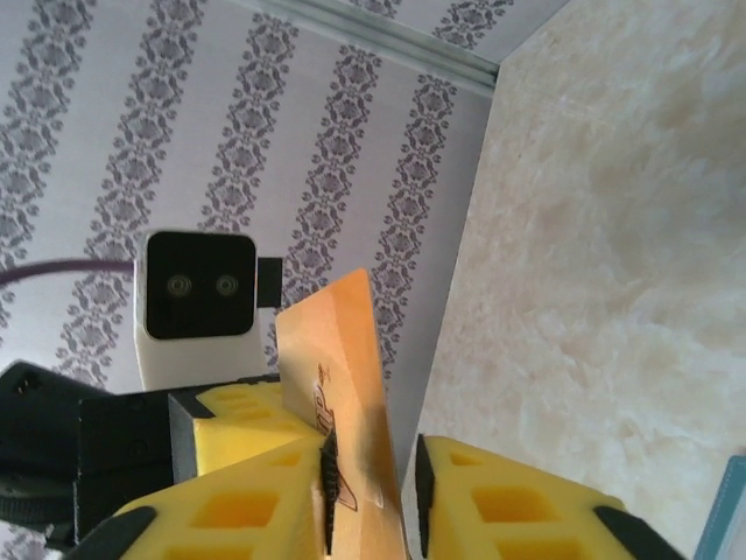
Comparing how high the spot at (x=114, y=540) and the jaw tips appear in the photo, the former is lower.
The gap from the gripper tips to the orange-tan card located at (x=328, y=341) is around 3 cm.
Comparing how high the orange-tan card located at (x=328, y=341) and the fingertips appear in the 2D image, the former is higher.
